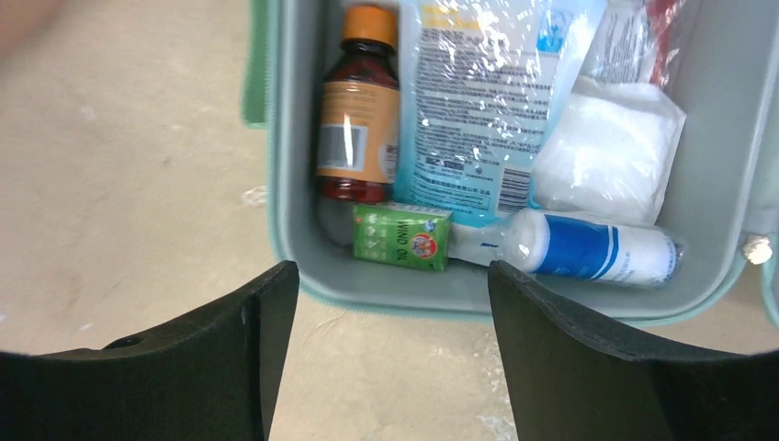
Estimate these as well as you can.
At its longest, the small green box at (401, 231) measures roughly 53 mm.
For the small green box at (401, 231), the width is 34 mm.
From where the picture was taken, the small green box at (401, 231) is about 223 mm away.
